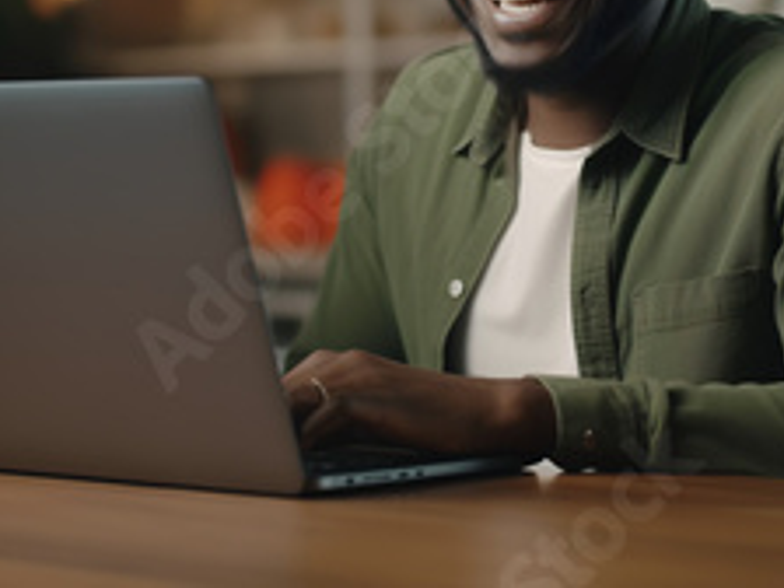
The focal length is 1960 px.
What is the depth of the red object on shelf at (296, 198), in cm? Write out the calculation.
Edge pixels: (291, 155), (291, 252)
Real size ≈ 26.0 cm
Apparent size = 252 - 155 = 97 px
Depth = focal length · real size / apparent size = 1960 · 26.0 / 97 = 525.4 cm
